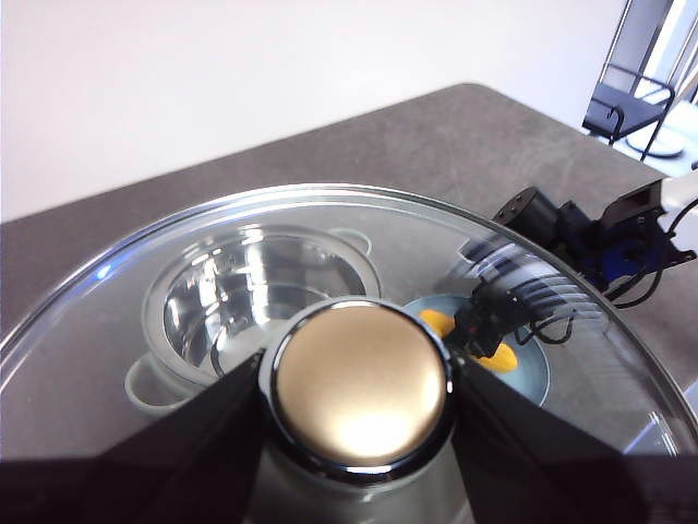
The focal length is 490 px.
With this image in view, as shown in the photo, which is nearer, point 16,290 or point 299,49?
point 16,290

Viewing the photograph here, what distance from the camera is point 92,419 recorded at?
481 mm

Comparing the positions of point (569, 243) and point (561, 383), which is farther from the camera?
point (561, 383)

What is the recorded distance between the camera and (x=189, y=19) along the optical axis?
30.32 inches

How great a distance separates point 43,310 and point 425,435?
0.698 feet

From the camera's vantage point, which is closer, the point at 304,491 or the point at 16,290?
the point at 304,491

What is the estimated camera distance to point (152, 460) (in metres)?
0.078

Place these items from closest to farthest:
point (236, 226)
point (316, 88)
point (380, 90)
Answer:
1. point (236, 226)
2. point (316, 88)
3. point (380, 90)

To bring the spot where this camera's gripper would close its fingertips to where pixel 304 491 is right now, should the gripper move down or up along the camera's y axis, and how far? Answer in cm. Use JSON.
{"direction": "down", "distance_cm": 2.1}

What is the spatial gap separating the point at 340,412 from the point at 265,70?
0.903 metres

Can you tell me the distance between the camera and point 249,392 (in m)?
0.105

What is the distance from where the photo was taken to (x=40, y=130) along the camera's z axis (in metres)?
0.734

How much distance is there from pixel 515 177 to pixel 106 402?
29.87 inches

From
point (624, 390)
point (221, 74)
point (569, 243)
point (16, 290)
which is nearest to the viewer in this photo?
point (624, 390)

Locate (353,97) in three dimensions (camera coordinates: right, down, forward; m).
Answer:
(-0.006, -0.355, 1.066)

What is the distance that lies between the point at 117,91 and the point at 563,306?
2.445 feet

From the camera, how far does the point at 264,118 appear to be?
961 mm

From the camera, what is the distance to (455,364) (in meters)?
0.117

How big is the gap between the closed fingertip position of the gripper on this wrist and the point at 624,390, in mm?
151

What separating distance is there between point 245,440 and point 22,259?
2.478 ft

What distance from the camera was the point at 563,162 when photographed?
38.18 inches

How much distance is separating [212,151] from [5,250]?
1.219ft

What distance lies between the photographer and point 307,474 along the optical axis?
95mm

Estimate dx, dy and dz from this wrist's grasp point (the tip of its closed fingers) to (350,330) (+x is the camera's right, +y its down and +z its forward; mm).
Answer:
(-1, -11, -19)

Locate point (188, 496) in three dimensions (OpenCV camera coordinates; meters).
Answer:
(-0.027, 0.037, 0.079)

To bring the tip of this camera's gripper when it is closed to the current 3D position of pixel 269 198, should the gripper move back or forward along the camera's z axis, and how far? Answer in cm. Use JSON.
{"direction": "forward", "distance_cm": 16.0}

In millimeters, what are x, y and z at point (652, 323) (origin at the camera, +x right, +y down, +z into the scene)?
(400, 83, 674)
